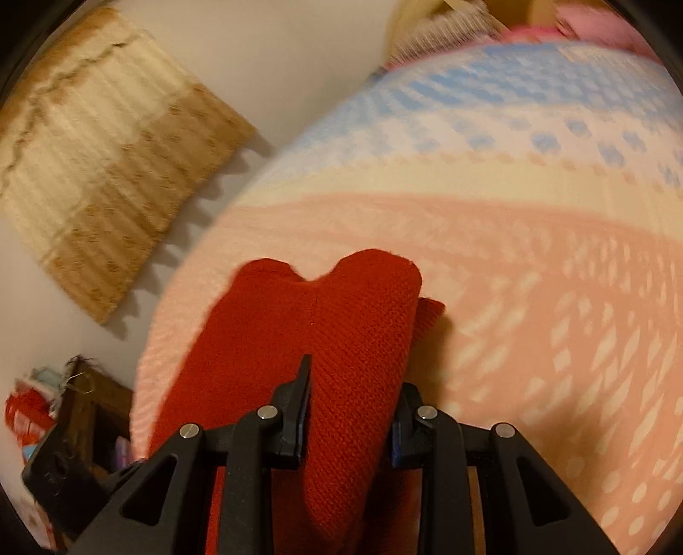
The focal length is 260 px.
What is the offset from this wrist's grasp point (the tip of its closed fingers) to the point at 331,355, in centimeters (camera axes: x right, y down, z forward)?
(-0.5, -1.5, -3.9)

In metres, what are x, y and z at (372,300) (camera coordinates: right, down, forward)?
(0.011, 0.002, 0.101)

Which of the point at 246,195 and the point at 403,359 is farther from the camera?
the point at 246,195

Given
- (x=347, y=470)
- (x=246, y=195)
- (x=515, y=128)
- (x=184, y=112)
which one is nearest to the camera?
(x=347, y=470)

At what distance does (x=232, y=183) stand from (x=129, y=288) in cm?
89.6

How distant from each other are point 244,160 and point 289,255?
1.47 m

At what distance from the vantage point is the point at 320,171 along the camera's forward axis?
15.93 inches

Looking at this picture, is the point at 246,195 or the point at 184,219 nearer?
the point at 246,195

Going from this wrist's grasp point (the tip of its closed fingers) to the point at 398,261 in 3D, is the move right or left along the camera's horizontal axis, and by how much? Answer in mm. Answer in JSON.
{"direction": "right", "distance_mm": 23}

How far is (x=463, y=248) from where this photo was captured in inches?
6.36

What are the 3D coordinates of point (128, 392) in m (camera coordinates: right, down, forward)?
(-1.477, 0.675, 1.249)

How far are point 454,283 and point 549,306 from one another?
0.06 meters

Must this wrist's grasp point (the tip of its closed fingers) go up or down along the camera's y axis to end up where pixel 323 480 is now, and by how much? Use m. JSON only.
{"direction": "down", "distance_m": 0.018}

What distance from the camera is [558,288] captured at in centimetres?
10.8

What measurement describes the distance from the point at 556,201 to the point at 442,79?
529mm

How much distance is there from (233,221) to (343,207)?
38.2 cm

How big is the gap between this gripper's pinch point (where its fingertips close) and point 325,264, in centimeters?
12.9

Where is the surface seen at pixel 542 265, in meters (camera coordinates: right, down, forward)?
(0.116, -0.017, 0.121)

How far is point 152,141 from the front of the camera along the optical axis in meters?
0.98

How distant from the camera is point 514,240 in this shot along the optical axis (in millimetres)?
140

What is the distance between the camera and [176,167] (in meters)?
1.12

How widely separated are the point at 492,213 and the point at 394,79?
2.880ft

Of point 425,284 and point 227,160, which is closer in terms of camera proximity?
point 425,284

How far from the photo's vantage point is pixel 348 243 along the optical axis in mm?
237

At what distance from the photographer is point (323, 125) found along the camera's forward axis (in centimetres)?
68.6

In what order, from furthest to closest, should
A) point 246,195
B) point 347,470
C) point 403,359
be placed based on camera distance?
point 246,195 > point 403,359 > point 347,470

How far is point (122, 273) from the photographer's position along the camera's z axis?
1.09 metres
